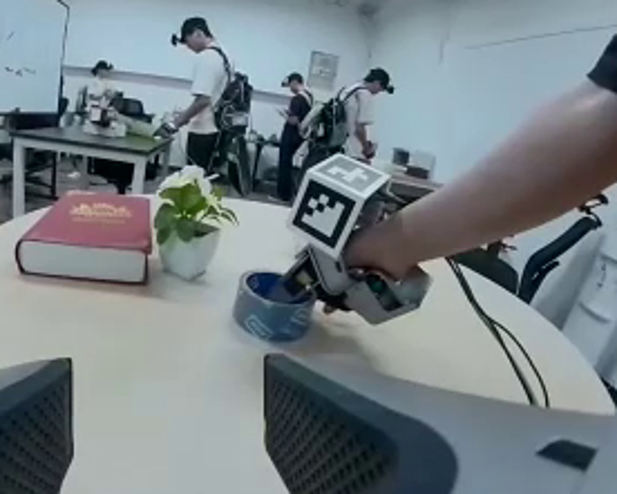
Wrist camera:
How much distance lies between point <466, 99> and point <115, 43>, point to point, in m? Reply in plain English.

The actual distance between point <466, 99> and point <115, 43> is close to 4.66 m.

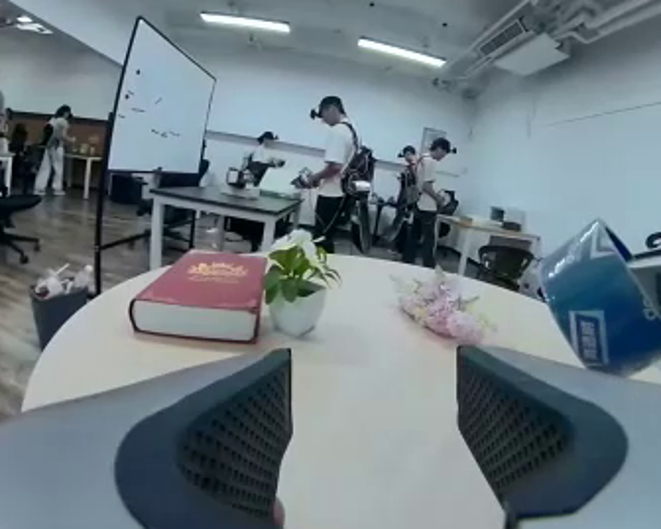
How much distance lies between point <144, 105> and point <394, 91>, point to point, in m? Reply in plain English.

The actual distance between point <144, 105> and point <394, 91> is close to 4.44 m.

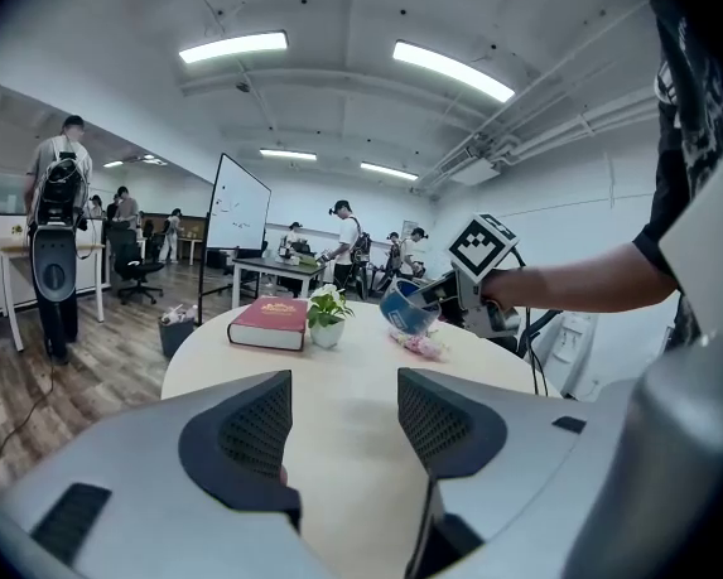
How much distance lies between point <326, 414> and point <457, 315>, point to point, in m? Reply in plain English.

The actual distance between point <326, 414> and point <457, 315> is close to 0.25 m.

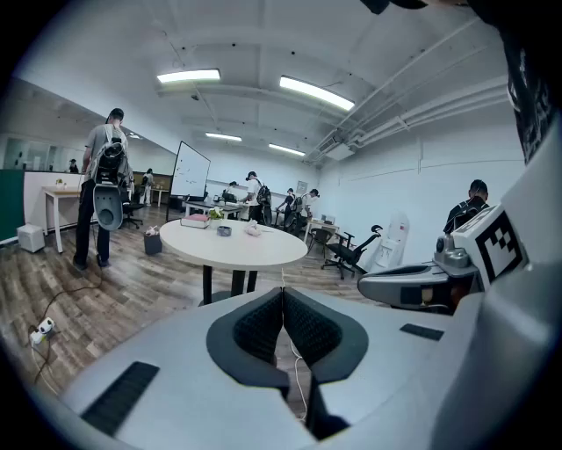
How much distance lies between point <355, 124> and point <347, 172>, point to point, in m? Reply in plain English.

The actual distance between point <355, 124> and point <347, 172> is close to 1.48 m.

